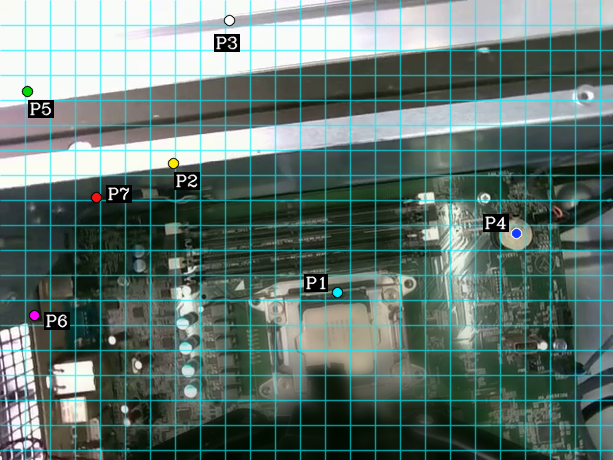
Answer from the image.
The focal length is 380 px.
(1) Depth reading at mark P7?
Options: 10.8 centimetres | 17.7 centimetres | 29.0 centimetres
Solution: 17.7 centimetres
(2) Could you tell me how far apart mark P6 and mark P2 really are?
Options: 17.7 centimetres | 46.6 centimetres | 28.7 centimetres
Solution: 17.7 centimetres
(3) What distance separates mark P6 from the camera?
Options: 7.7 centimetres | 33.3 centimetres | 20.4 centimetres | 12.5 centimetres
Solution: 20.4 centimetres
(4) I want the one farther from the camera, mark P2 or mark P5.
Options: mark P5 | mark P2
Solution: mark P5
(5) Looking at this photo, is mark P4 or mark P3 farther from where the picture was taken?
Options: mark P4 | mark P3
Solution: mark P3
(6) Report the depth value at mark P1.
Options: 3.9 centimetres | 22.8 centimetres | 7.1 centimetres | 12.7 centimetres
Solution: 22.8 centimetres
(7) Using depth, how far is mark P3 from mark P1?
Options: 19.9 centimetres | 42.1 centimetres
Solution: 19.9 centimetres
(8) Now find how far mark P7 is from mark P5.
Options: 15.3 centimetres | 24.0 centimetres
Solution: 15.3 centimetres
